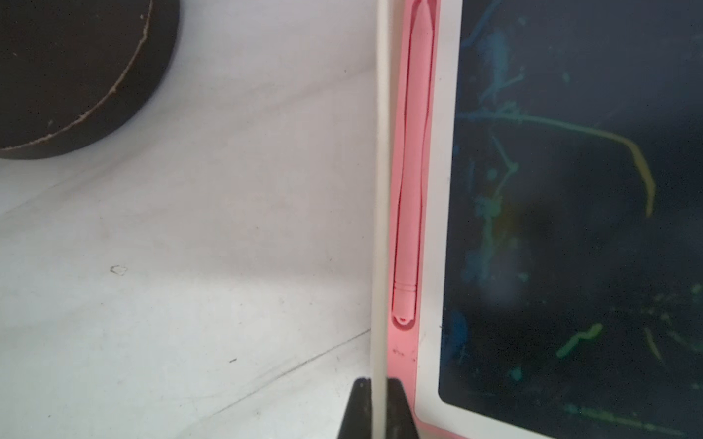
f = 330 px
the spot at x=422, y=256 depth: 11.7 cm.
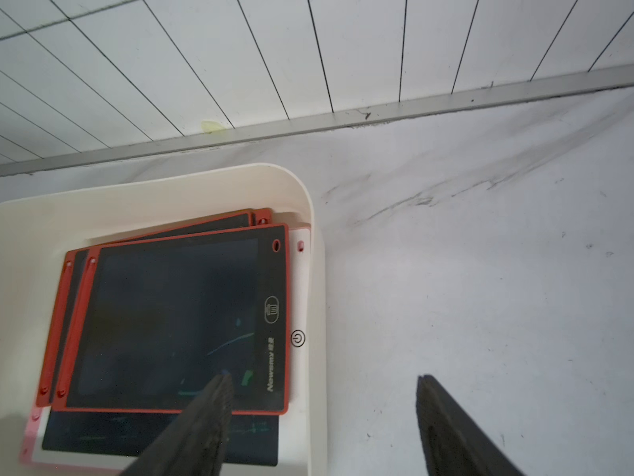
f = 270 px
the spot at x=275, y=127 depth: 34.0 cm.
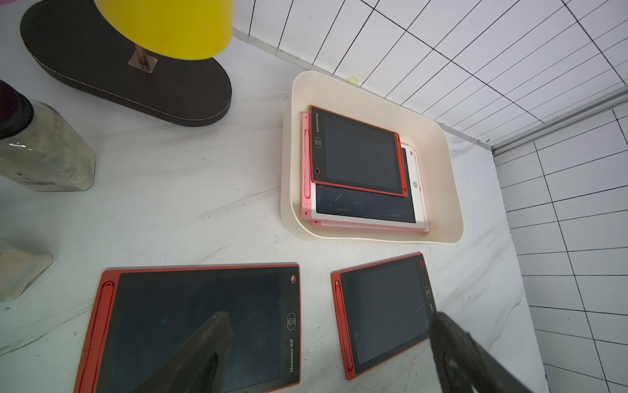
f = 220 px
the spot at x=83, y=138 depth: 25.7 cm.
